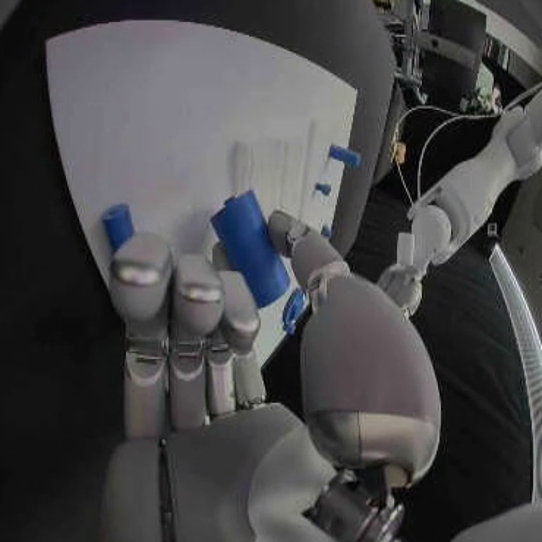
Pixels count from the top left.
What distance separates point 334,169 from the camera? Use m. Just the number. 0.304
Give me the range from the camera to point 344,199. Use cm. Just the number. 43.6
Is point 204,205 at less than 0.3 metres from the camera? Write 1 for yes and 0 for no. 1
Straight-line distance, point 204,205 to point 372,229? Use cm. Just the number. 180.4
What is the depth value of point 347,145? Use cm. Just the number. 31.6
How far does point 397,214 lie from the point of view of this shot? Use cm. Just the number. 192.8
